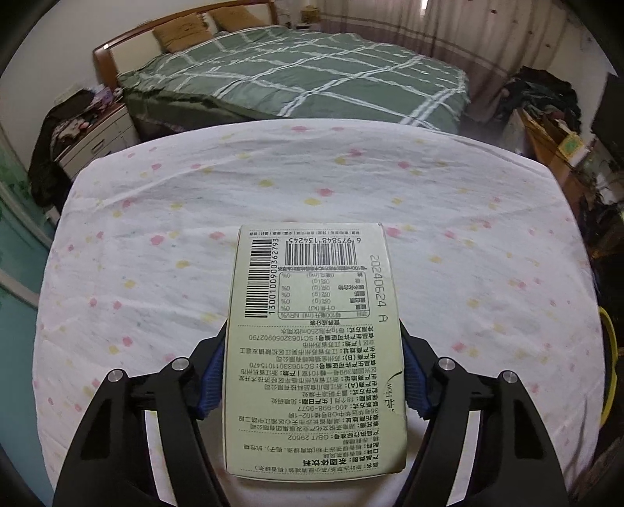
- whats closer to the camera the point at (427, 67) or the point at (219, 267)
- That's the point at (219, 267).
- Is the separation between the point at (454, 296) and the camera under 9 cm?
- No.
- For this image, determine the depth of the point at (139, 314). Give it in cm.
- It's 11.9 cm away.
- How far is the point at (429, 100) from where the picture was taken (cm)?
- 63.0 cm, roughly.
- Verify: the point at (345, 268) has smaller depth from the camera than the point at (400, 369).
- No.
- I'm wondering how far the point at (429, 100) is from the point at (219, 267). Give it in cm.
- Estimated: 88.3 cm.
